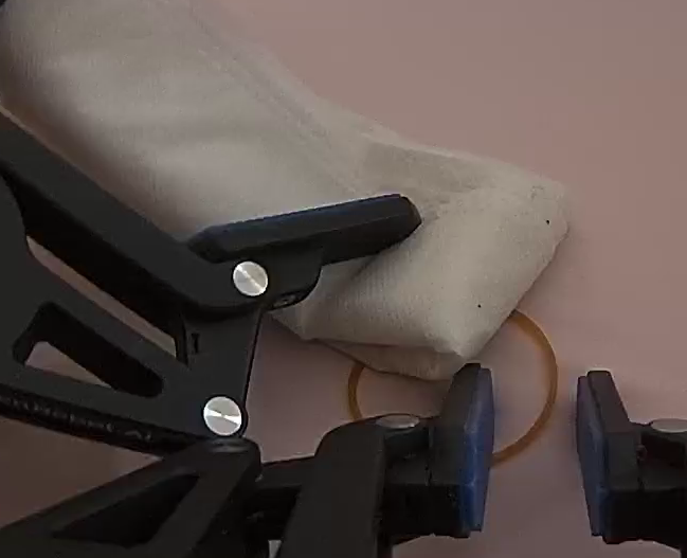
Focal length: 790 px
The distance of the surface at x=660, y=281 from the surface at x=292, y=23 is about 15.6 cm.
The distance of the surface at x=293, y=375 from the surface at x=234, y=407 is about 4.5 cm.
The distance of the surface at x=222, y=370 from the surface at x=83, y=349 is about 2.6 cm.
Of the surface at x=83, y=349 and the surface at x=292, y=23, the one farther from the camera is the surface at x=292, y=23.
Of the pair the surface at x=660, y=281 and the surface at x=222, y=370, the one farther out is the surface at x=660, y=281.
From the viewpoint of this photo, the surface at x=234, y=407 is 13.9 cm away.
